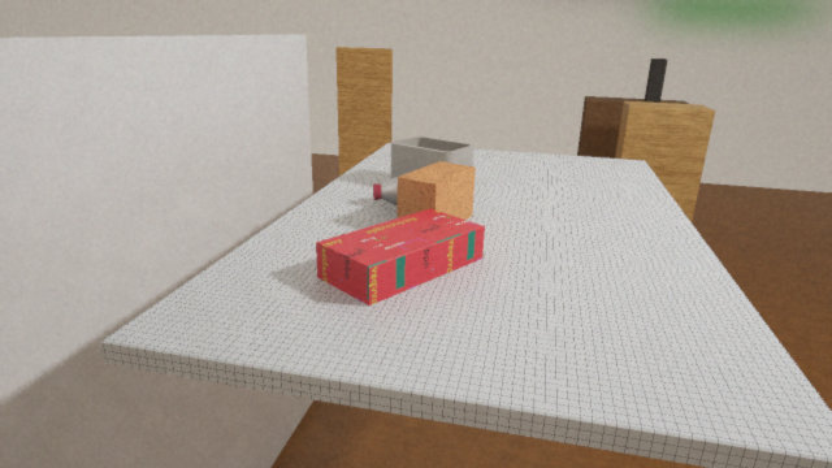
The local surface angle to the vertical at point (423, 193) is 0 deg.
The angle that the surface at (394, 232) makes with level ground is 0 deg.
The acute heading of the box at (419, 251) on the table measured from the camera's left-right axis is 45 deg.
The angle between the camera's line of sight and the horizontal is 21 deg.
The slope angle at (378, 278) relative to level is 90 deg.
